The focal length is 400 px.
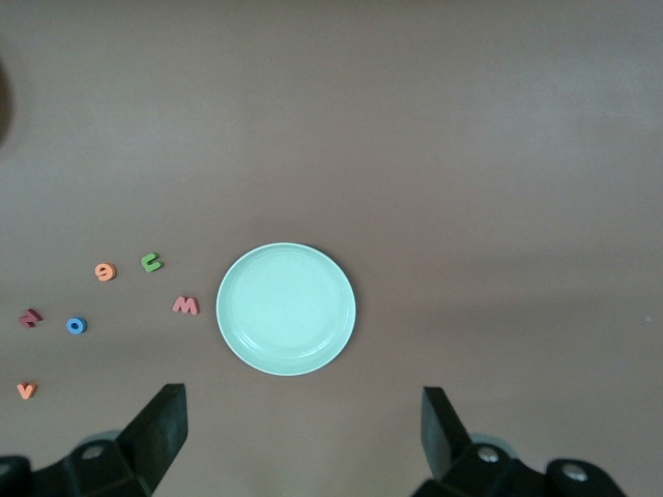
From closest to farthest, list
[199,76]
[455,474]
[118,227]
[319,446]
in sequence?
[455,474] → [199,76] → [118,227] → [319,446]

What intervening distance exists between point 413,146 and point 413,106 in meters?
0.054

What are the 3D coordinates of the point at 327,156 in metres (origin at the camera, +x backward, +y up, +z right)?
(-0.556, 0.129, -0.009)

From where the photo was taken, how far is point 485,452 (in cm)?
10.3

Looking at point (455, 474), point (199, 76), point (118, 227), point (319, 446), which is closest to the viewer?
point (455, 474)

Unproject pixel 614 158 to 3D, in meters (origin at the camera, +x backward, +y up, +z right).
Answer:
(-0.551, 0.127, 0.390)

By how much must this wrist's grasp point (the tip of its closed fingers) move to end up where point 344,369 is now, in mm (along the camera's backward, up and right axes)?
(-447, -122, 26)

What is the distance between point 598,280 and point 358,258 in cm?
35.2

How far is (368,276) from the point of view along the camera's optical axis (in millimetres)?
585

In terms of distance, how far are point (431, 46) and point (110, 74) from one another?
43.5 centimetres

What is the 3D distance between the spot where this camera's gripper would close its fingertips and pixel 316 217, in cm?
42.1

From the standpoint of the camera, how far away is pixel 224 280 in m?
0.562

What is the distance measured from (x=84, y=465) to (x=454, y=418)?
102mm

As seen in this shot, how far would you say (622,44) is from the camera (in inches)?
20.71

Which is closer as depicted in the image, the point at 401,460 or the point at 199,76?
the point at 199,76

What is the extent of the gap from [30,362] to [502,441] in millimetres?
747

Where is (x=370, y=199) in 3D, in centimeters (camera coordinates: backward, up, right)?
(-56.5, 7.2, 5.1)

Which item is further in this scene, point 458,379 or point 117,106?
point 458,379

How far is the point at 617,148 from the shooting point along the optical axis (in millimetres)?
549

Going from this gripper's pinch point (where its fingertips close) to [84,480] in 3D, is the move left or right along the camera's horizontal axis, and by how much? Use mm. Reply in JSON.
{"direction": "left", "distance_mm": 48}

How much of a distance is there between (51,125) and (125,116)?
10.6 cm

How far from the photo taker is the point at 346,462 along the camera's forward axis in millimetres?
638

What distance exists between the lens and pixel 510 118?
544mm

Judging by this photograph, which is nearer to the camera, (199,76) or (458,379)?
(199,76)

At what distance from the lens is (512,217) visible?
56.7cm

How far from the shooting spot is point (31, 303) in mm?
598

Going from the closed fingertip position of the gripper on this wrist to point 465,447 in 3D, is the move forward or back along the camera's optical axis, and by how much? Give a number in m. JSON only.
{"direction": "back", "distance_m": 0.053}
